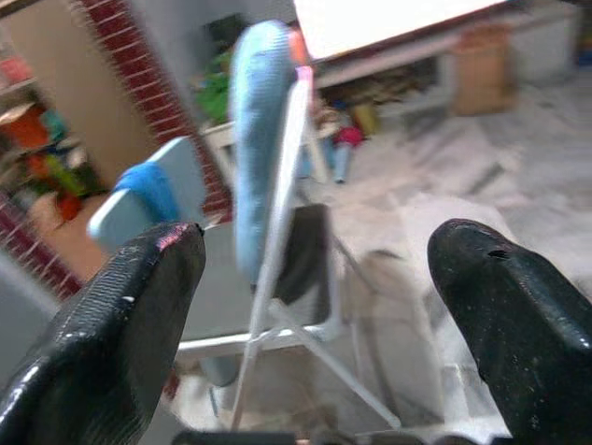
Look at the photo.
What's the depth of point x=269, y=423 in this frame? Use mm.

951 mm

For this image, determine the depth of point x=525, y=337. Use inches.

2.6 in

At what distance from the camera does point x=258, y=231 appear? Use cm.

60.8 cm

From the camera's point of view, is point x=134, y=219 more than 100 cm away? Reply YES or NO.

NO

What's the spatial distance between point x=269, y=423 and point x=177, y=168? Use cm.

66.9 cm

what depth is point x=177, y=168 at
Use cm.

92.8 cm

